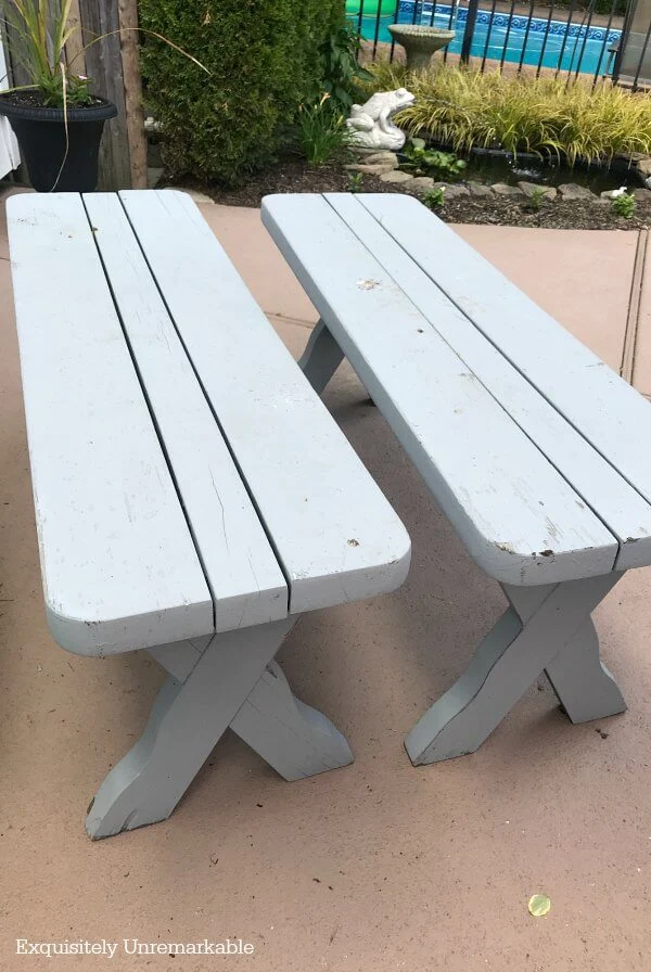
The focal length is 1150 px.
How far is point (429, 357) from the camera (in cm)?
170.5
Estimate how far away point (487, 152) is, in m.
4.83
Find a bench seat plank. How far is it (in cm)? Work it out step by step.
Position in the image: (94, 451)
Opposite edges: (39, 194), (140, 647)
Span in the image = √((140 - 39)² + (647 - 194)²) = 464 px
Physical span ≈ 56.5 cm
Depth = focal length × physical span / span in the image = 1150 × 56.5 / 464 = 140.0 cm
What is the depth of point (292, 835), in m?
1.57
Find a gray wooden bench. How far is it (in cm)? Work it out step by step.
Position in the image: (181, 486)
Opposite edges: (107, 195), (285, 777)
Span in the image = √((285 - 107)² + (777 - 195)²) = 609 px
Physical span ≈ 77.9 cm
Depth = focal length × physical span / span in the image = 1150 × 77.9 / 609 = 147.1 cm
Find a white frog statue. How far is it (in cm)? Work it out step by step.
Position in the image: (379, 120)
Opposite edges: (358, 144), (406, 89)
Span in the image = √((406 - 358)² + (144 - 89)²) = 73 px
Physical span ≈ 29.4 cm
Depth = focal length × physical span / span in the image = 1150 × 29.4 / 73 = 463.2 cm
